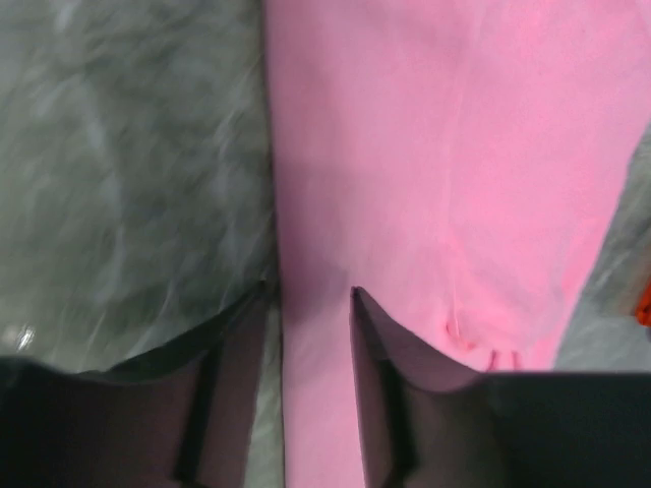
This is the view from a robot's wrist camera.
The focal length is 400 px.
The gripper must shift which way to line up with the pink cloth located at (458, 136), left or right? right
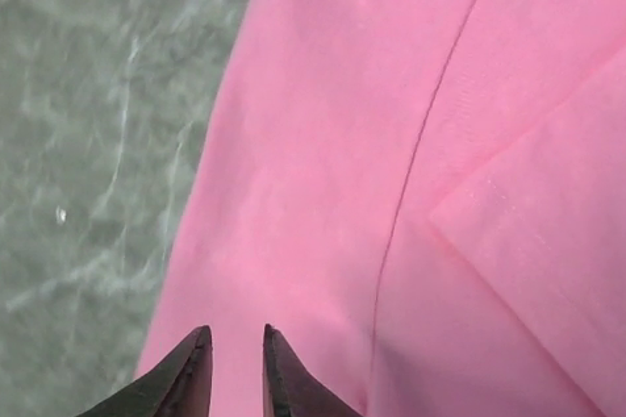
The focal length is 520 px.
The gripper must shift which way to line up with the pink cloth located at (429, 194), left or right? right
